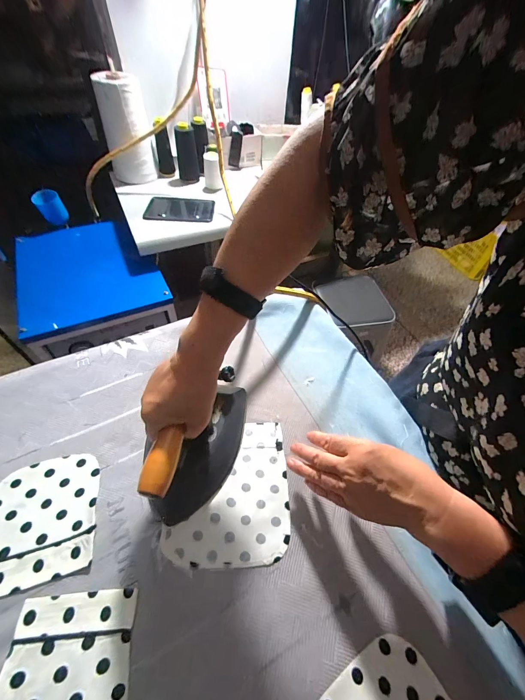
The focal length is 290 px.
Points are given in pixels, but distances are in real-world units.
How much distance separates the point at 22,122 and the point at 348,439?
1.629 metres

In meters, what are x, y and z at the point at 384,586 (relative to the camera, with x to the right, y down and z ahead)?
(0.137, 0.266, 0.322)

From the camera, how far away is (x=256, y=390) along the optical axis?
1.559ft

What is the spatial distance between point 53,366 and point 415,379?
59.6 cm

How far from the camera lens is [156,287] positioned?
0.849 meters

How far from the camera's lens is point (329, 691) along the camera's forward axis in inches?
10.83

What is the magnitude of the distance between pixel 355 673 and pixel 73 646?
0.922ft

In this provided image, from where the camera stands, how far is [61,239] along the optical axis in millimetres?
969

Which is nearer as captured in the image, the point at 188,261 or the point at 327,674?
the point at 327,674

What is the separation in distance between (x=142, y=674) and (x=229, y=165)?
4.542 feet

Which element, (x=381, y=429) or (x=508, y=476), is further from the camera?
(x=381, y=429)

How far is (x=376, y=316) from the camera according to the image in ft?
3.459

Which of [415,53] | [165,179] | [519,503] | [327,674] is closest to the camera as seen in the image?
[415,53]

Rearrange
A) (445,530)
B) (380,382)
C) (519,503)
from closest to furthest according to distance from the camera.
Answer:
(519,503)
(445,530)
(380,382)

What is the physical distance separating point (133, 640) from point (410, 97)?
509mm

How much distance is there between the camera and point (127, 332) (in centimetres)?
82.5

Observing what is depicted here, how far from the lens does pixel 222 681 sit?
273 millimetres

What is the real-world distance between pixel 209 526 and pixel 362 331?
0.882m

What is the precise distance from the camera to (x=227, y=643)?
11.41 inches

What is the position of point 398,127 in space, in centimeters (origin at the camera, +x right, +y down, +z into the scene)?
(8.8, -14.4, 18.5)

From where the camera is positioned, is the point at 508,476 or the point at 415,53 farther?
the point at 508,476

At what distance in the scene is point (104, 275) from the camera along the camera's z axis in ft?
2.935

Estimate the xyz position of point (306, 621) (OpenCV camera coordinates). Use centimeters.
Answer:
(4.6, 28.8, 30.4)
